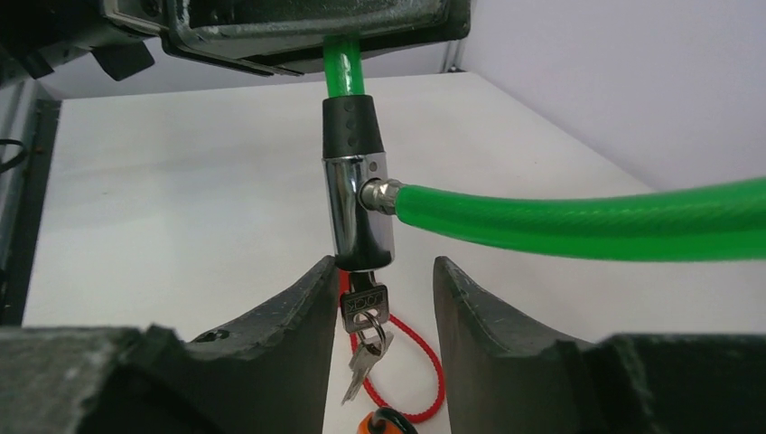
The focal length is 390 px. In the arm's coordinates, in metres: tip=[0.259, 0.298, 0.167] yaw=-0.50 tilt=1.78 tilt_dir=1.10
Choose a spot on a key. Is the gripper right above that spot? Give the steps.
Key: at (370, 350)
Where the gripper would land: (384, 264)
Error right in the picture ~ -0.003 m
Error up in the picture ~ -0.026 m
Picture right, in the arm's axes = (cos(yaw), sin(yaw)) = (cos(-0.50), sin(-0.50)) = (0.878, -0.479)
Picture up, in the arm's axes = (-sin(yaw), cos(yaw)) = (0.479, 0.878)
Move = error right * picture right + error up * picture up = -0.003 * (0.878, -0.479) + (-0.026) * (0.479, 0.878) = (-0.015, -0.021) m
Target = tip + move = (0.259, 0.298) + (-0.015, -0.021) = (0.244, 0.277) m
Length of the move = sqrt((-0.015)**2 + (-0.021)**2) = 0.026 m
Lined up (within 0.02 m)? 0.026 >= 0.02, so no
